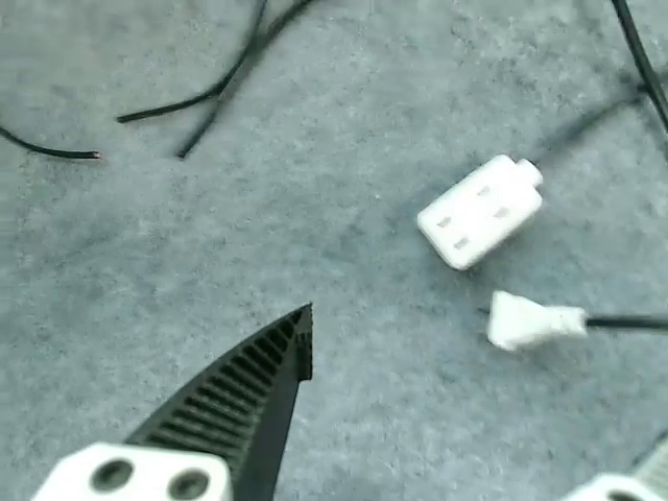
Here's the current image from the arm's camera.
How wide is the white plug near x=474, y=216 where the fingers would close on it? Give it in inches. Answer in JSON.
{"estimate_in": 1.2}
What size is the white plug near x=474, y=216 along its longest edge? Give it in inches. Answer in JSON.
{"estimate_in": 2.2}
